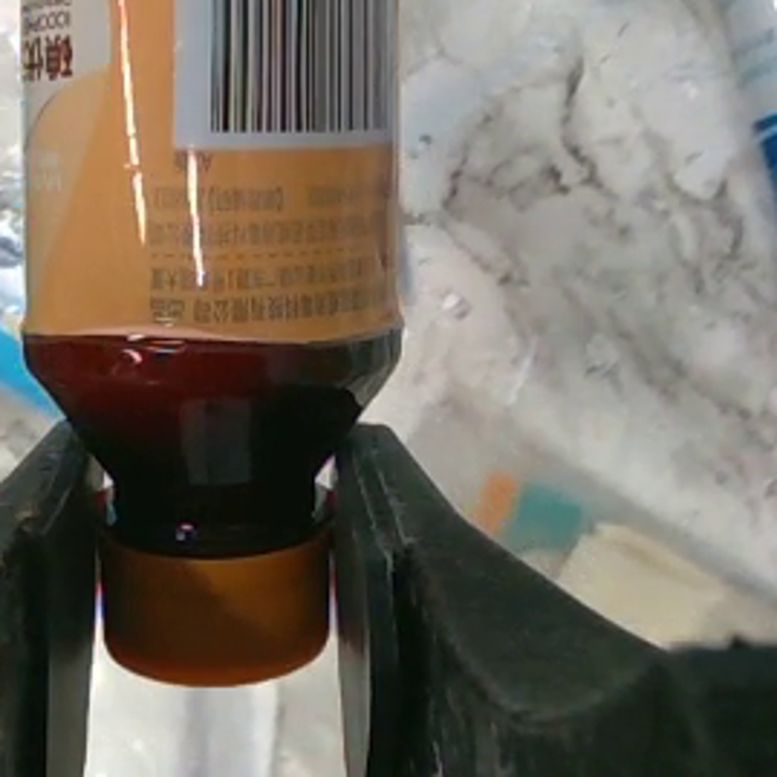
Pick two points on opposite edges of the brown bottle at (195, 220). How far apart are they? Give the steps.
Physical span ≈ 4.0 cm
Edge pixels: (27, 220), (397, 220)
Span in pixels = 397 − 27 = 370 px
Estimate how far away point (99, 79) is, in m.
0.12
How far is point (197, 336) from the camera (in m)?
0.12
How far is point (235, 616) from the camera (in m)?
0.13
